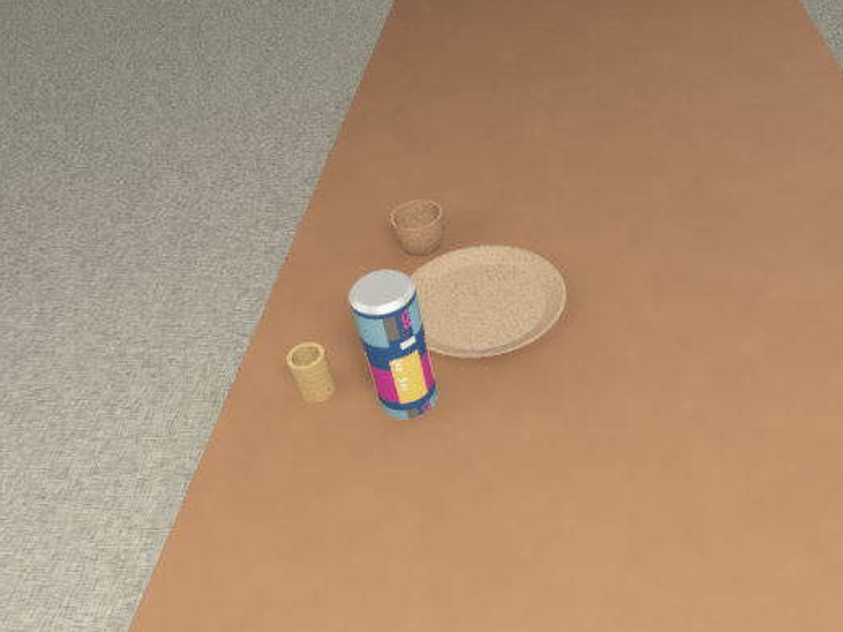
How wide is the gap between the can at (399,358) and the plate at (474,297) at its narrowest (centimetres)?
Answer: ~2.7cm.
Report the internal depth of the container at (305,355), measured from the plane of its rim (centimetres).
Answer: ~4.3cm.
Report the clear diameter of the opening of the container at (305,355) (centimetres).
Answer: ~2.6cm.
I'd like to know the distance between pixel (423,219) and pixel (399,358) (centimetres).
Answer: ~29.4cm.
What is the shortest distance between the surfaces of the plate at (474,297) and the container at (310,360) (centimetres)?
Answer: ~8.2cm.
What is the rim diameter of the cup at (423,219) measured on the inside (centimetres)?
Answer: ~5.3cm.
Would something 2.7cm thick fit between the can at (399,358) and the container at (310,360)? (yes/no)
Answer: Yes.
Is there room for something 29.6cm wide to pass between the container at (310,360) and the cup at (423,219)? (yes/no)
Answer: No.
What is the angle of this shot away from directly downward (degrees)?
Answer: ~49°.
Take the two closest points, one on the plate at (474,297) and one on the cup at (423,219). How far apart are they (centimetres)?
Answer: ~2.0cm.
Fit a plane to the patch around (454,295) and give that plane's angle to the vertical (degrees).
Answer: ~90°.
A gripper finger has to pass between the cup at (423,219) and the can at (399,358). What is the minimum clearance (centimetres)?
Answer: ~18.2cm.
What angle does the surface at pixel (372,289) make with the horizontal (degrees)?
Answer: ~0°.
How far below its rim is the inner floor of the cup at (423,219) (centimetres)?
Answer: ~3.5cm.
